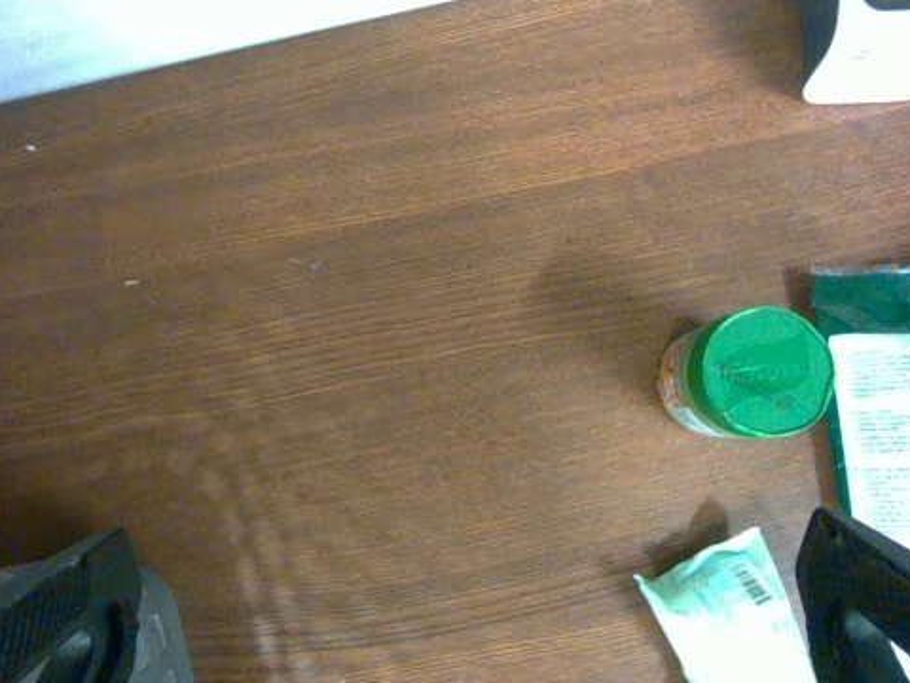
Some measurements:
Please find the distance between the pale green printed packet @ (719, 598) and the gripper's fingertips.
30.7 centimetres.

